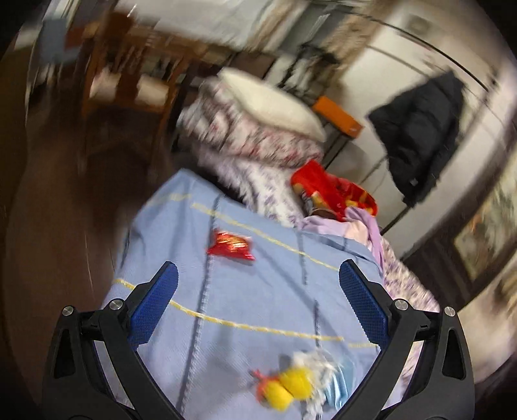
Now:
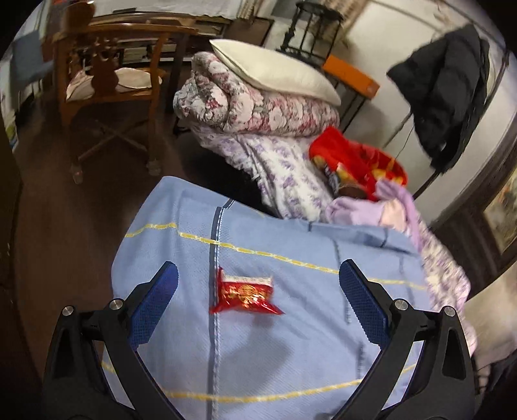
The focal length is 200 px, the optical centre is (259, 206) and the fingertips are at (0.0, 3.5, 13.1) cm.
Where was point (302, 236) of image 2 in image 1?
[274, 224]
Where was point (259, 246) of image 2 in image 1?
[244, 222]
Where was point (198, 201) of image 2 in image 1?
[205, 189]
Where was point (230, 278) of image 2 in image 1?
[223, 231]
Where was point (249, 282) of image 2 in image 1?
[235, 235]
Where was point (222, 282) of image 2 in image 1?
[217, 234]
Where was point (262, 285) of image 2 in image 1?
[244, 239]
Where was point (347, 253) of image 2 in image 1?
[309, 243]
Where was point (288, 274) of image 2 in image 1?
[262, 243]
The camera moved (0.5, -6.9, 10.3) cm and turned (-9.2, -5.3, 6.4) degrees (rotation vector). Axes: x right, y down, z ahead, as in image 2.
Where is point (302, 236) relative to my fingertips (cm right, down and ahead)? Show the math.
Match in image 1: (274, 224)
Lens distortion: small
With the camera's turn undone = (274, 224) rotated by (9.2, 5.3, -6.4) degrees = (293, 189)
Disparity in y = 189 − 236 = -47 px
Pixels from centre = 189 − 206 = -17 px
Depth = (focal length × move down − pixels from centre × move ahead) ÷ disparity = (200 × (-6.9) − (-17) × 10.3) ÷ (-47) = (-1380 − (-175.1)) ÷ (-47) = -1204.9 ÷ (-47) = 25.6 cm
Right of the camera ≈ 5.7 cm
Down from the camera ≈ 3.8 cm
Offset = (right, down, depth) − fingertips = (5.7, 3.8, 25.6) − (0.0, 3.5, 13.1) = (5.7, 0.3, 12.5) cm
If I closed now, would that point be between the fingertips? no
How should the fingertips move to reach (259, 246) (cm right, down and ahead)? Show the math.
Match in image 1: (244, 222)
Lens distortion: small
With the camera's turn undone = (244, 222) rotated by (9.2, 5.3, -6.4) degrees = (263, 190)
Disparity in y = 190 − 246 = -56 px
Pixels from centre = 190 − 206 = -16 px
Depth = (focal length × move down − pixels from centre × move ahead) ÷ disparity = (200 × (-6.9) − (-16) × 10.3) ÷ (-56) = (-1380 − (-164.8)) ÷ (-56) = -1215.2 ÷ (-56) = 21.7 cm
Right of the camera = (x − centre x) × depth ÷ focal length = (259 − 259) × 21.7 ÷ 200 = 0.0 cm
Down from the camera = (y − centre y) × depth ÷ focal length = (246 − 206) × 21.7 ÷ 200 = 4.3 cm
Offset = (right, down, depth) − fingertips = (0.0, 4.3, 21.7) − (0.0, 3.5, 13.1) = (0.0, 0.8, 8.6) cm
If I closed now, would that point be between the fingertips? no
